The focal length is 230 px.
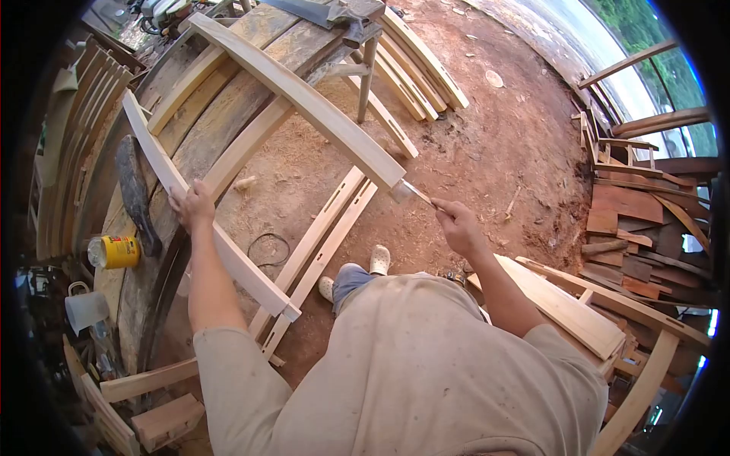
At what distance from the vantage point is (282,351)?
123.5cm

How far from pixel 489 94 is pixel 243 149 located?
1.737m

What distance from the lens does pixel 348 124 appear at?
43.6 centimetres

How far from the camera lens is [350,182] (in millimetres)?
1270

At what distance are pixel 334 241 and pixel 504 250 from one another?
1115mm

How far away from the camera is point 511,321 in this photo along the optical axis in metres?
0.388

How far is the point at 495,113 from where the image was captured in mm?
1399

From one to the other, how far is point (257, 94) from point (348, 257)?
1.006m

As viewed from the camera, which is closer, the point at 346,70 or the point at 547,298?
the point at 346,70

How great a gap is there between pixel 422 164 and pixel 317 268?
0.872 m

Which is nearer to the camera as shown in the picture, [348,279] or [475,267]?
[475,267]

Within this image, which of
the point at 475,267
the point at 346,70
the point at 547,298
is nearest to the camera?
the point at 475,267

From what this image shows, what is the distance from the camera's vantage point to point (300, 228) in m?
1.304

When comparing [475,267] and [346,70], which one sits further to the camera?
[346,70]

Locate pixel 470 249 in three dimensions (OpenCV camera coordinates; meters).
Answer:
(0.193, 0.037, 0.427)

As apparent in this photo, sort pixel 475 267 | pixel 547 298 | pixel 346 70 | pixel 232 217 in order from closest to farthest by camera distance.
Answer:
1. pixel 475 267
2. pixel 346 70
3. pixel 547 298
4. pixel 232 217

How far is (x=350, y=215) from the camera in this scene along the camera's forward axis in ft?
4.189

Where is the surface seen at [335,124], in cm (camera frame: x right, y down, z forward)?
(-7.2, -21.3, 43.4)

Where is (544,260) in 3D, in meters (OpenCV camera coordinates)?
(1.373, 0.243, 1.466)

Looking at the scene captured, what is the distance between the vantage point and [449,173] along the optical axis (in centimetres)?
138.7

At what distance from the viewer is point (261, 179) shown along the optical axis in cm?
126.2

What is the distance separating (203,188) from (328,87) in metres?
1.220

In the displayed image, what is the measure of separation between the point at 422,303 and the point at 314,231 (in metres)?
0.949
